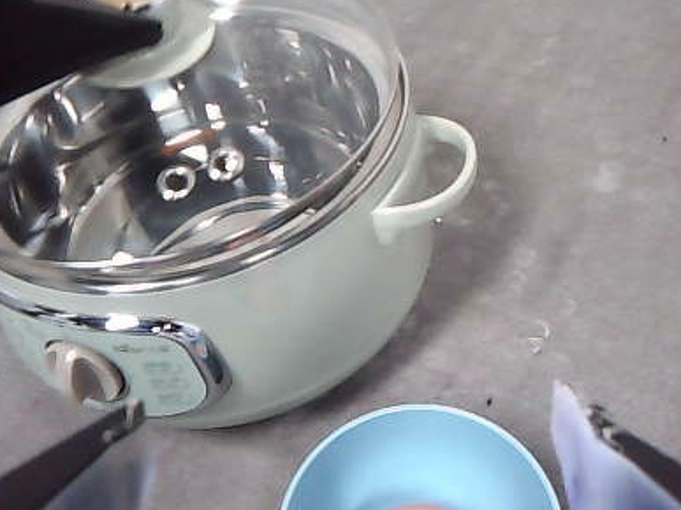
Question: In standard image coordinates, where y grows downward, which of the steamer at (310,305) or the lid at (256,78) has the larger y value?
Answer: The steamer.

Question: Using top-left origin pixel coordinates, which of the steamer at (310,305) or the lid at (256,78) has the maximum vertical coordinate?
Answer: The steamer.

